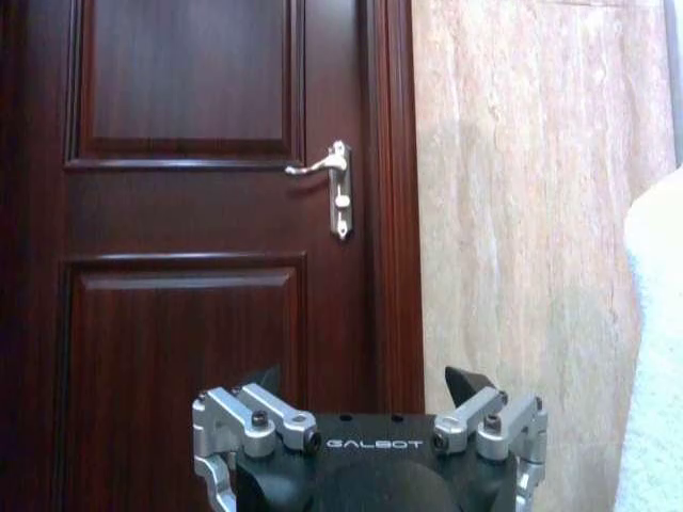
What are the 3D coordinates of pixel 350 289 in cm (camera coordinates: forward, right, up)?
(67.3, 0.6, -4.3)

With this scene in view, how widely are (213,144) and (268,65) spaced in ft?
0.529

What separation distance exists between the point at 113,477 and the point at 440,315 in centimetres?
61.7

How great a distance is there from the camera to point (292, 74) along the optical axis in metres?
0.696

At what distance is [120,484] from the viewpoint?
61.5 cm

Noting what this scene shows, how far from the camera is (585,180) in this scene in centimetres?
62.6

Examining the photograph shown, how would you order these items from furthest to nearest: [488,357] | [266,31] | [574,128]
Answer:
1. [266,31]
2. [574,128]
3. [488,357]

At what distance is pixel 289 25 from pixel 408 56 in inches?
10.30

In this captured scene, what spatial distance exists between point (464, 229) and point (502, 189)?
3.53 inches

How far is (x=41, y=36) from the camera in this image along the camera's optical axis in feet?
2.130

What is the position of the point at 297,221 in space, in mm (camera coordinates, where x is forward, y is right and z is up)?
(675, -98, 56)

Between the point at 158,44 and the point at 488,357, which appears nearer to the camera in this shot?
the point at 488,357

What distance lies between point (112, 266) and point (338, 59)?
0.527 m

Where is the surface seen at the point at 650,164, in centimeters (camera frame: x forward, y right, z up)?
(63.7, 55.7, 13.1)

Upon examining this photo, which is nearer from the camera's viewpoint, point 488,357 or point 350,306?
point 488,357

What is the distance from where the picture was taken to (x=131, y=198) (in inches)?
25.51

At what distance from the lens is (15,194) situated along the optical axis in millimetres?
626

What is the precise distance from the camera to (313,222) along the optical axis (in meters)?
0.677

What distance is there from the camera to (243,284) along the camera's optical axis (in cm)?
65.8

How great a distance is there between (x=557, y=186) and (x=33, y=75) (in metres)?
0.975

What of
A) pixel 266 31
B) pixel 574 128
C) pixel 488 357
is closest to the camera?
pixel 488 357

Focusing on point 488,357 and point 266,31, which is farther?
point 266,31

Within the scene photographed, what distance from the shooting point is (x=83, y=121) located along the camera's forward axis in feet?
2.128
